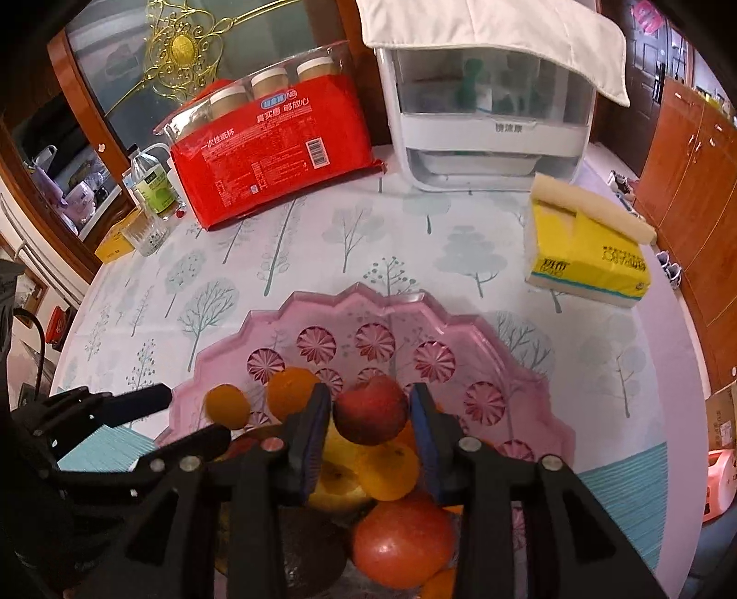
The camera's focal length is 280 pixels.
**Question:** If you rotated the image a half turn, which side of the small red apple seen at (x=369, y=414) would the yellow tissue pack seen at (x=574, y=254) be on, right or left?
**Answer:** Left.

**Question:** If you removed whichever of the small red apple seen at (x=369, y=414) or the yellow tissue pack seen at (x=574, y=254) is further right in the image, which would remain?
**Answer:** The small red apple.

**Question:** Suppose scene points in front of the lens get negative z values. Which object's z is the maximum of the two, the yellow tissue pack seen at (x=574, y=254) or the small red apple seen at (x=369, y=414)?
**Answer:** The small red apple.

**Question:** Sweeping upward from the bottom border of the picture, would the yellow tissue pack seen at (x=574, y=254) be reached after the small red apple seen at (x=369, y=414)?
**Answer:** Yes.

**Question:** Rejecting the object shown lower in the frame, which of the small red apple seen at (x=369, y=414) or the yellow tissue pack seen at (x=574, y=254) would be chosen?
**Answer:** The yellow tissue pack.

